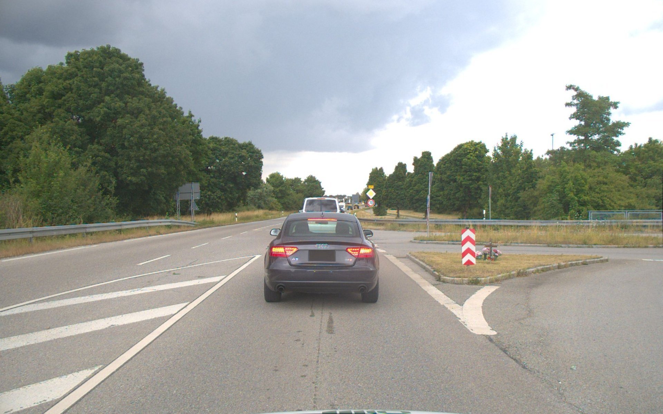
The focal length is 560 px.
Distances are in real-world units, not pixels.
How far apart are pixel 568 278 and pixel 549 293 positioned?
100 inches

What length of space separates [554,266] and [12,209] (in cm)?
2008

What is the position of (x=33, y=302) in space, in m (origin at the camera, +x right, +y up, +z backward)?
(-4.70, -1.45, -8.64)

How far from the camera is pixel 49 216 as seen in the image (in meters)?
23.3

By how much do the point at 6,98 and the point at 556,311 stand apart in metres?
44.2

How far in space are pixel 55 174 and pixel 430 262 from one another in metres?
17.7

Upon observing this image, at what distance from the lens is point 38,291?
32.3 feet

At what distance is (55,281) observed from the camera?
11.2 meters

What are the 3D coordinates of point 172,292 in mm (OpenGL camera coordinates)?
(-2881, -1492, -9775)

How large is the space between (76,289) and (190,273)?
3013 mm

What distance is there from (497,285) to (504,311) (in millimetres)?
2802

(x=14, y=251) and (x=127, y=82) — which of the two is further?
(x=127, y=82)

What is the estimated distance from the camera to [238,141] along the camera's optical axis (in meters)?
72.5

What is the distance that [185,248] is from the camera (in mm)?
20024

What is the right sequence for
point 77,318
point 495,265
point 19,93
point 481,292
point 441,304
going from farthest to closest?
point 19,93 → point 495,265 → point 481,292 → point 441,304 → point 77,318

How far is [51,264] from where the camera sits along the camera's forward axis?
14.4m

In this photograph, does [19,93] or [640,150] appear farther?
[640,150]

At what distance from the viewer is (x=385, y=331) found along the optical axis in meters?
6.87

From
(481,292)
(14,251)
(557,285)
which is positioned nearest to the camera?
(481,292)

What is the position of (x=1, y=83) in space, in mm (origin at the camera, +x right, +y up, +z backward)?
(-25982, 8863, -43163)

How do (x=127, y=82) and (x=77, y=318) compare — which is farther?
(x=127, y=82)

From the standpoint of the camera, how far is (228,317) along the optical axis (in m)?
7.74

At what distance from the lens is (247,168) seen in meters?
70.5
